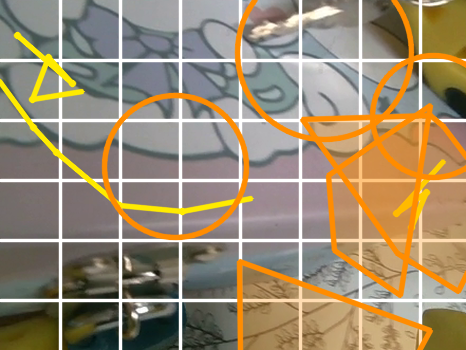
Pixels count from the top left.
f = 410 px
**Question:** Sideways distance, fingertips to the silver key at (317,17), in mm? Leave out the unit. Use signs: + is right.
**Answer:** 13

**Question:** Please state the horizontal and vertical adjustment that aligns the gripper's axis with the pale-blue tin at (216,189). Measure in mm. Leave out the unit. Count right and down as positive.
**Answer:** [-5, -48]

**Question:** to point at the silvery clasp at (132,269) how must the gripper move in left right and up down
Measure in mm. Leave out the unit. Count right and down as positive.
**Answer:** [-18, -33]

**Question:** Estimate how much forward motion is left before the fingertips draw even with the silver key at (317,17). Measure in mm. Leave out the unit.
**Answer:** 13

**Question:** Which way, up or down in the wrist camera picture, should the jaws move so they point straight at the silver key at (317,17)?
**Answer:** up

